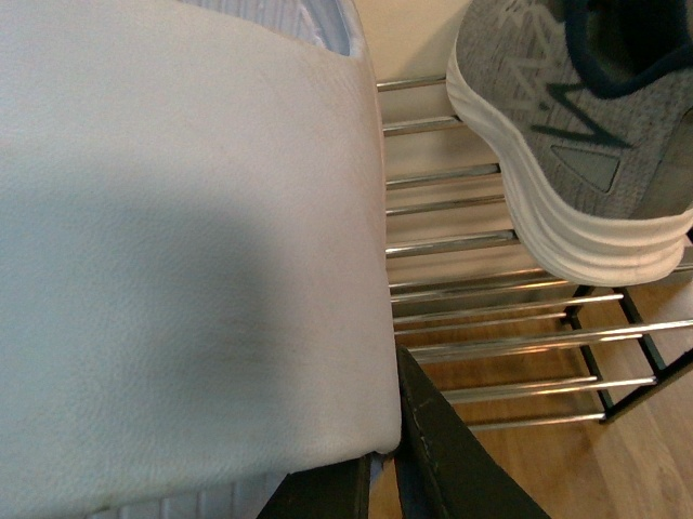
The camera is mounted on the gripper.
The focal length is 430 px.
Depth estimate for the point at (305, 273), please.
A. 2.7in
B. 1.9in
A
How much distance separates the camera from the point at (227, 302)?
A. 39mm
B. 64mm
B
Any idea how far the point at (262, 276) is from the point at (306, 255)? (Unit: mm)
8mm
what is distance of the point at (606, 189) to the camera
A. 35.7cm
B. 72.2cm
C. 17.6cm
C
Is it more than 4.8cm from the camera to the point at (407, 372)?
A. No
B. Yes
B
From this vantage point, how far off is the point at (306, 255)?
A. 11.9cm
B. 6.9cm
B
